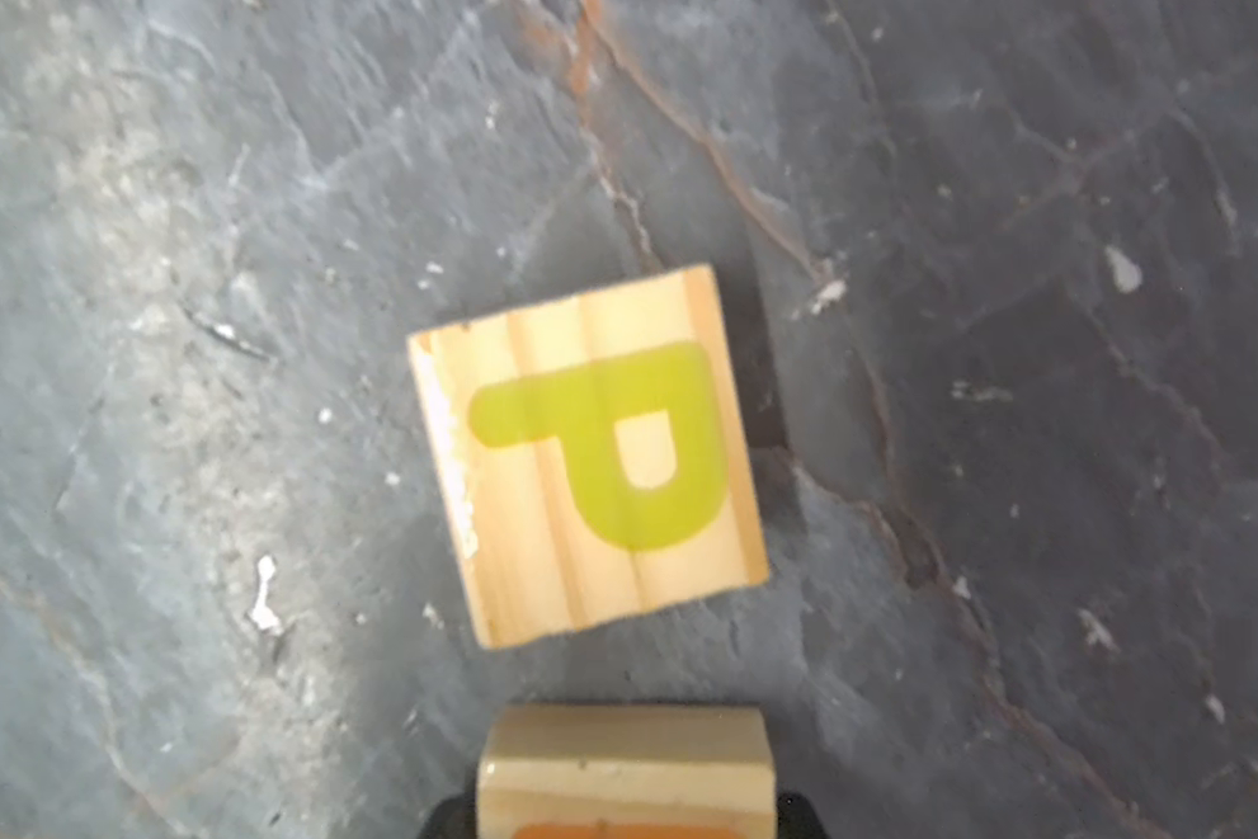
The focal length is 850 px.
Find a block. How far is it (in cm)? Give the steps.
Location: (575, 397)
Edge pixels: (557, 300), (630, 614)
Size in the image = √((630 - 557)² + (614 - 300)²) = 322 px
Physical size ≈ 3.0 cm
Depth = focal length × physical size / size in the image = 850 × 3.0 / 322 = 7.9 cm
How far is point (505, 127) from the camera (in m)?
0.092
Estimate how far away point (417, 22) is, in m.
0.090
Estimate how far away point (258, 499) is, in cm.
9.4
